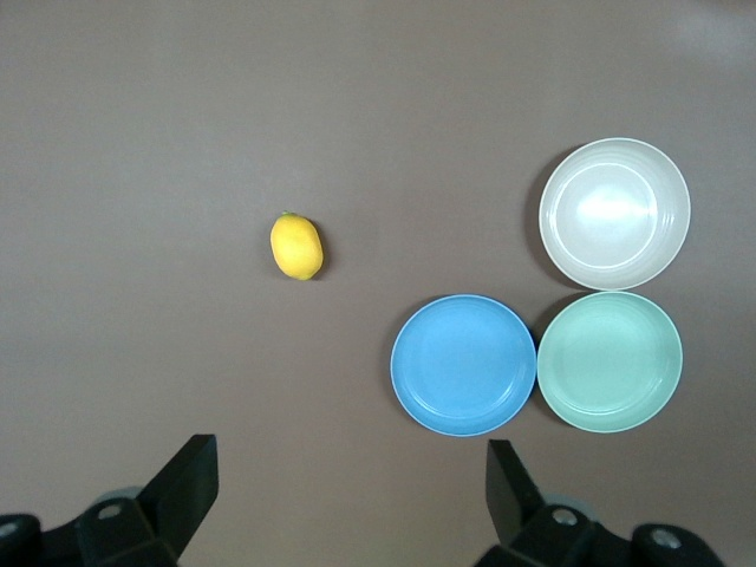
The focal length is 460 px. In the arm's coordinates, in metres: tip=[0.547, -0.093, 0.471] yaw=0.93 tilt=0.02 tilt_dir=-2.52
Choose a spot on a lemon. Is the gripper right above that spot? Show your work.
Lemon: pixel (295, 241)
Spot straight below the gripper: (380, 304)
Offset right in the image ≈ -0.103 m
Offset up in the image ≈ 0.089 m
Image right, in the arm's axes = (cos(yaw), sin(yaw)) = (cos(0.93), sin(0.93)) = (0.598, 0.802)
Image up, in the arm's axes = (-sin(yaw), cos(yaw)) = (-0.802, 0.598)
Move = offset right × image right + offset up × image up = -0.103 × (0.598, 0.802) + 0.089 × (-0.802, 0.598) = (-0.133, -0.029) m
Target = tip + move = (0.547, -0.093) + (-0.133, -0.029) = (0.414, -0.122) m
Length of the move = √((-0.133)² + (-0.029)²) = 0.136 m
Lined up (within 0.02 m)? 0.136 ≥ 0.02, so no
